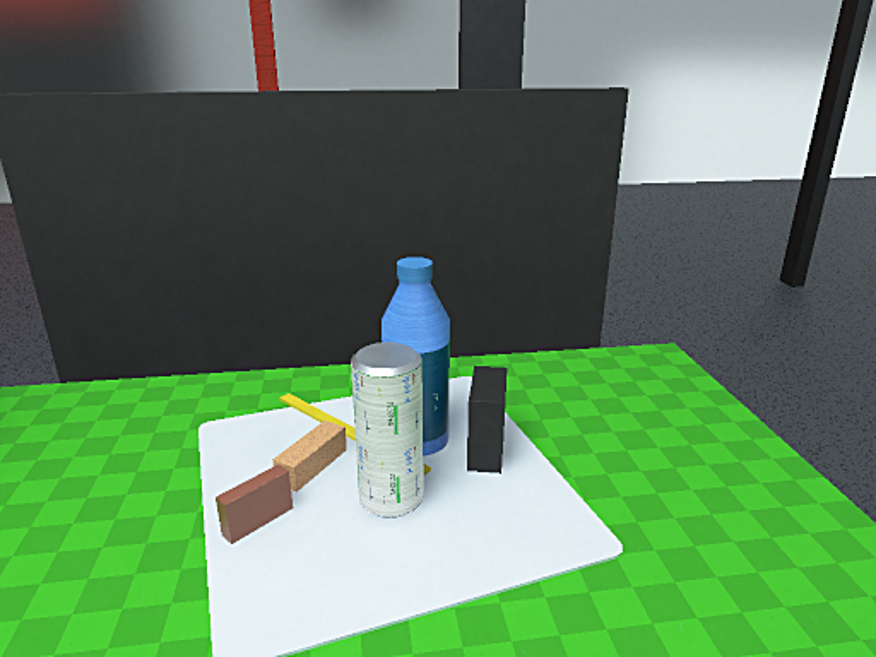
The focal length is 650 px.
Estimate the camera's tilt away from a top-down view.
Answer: 66 degrees.
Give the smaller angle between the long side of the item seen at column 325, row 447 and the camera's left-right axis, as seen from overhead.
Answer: 61 degrees.
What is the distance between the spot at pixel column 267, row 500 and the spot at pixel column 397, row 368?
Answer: 15.2cm.
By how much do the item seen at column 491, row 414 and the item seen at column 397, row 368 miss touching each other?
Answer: 4.8cm.
